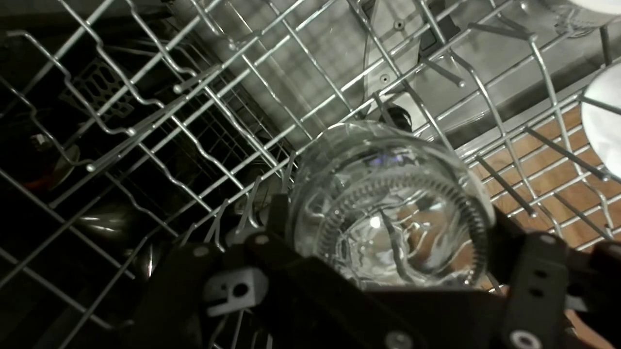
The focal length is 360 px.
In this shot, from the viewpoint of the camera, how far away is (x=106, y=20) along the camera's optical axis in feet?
1.60

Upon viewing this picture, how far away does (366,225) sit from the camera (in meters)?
0.16

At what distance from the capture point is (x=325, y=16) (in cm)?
64.6

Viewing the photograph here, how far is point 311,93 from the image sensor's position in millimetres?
708

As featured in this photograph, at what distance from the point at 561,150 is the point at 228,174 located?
0.26 meters

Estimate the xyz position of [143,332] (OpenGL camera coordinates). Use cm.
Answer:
(-3.8, -3.5, -7.9)

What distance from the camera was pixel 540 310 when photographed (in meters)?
0.08

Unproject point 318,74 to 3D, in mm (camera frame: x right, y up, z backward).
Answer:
(10, 196, -691)

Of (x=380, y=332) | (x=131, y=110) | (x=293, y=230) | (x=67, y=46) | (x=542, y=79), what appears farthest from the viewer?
(x=542, y=79)

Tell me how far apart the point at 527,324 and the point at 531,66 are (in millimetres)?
700

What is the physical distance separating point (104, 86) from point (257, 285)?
498 millimetres

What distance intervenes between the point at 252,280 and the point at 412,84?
0.815 ft

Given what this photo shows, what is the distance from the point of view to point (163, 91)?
1.918 ft

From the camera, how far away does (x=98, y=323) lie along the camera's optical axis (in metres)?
0.28

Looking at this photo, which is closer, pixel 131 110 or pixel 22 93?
pixel 22 93

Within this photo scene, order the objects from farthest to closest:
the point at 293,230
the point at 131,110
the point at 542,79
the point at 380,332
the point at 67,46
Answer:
1. the point at 542,79
2. the point at 131,110
3. the point at 67,46
4. the point at 293,230
5. the point at 380,332

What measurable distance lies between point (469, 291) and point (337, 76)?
634 mm

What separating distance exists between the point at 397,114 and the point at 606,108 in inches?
5.56

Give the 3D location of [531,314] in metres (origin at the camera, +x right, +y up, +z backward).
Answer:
(0.047, -0.030, -0.076)

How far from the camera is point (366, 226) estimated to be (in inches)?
6.34

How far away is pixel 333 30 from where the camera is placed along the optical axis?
65.4 centimetres

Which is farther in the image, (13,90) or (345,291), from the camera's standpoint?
(13,90)

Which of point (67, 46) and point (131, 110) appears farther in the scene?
point (131, 110)
